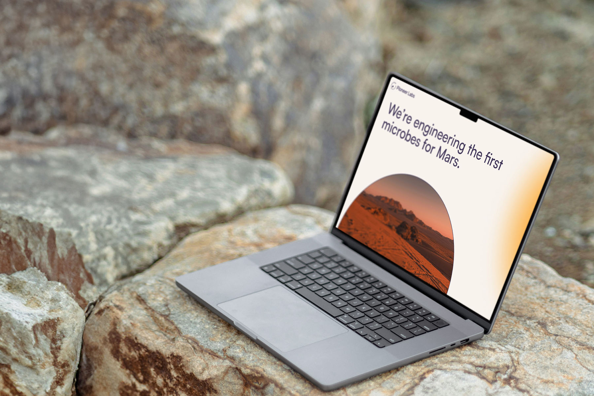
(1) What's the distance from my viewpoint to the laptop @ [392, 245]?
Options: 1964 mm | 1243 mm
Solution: 1243 mm
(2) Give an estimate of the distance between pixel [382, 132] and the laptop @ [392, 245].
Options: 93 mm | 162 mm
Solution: 162 mm
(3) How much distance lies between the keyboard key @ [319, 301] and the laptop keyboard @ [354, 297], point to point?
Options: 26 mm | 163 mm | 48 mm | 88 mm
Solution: 48 mm
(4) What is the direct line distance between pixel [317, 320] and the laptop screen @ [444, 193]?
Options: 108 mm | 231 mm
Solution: 231 mm
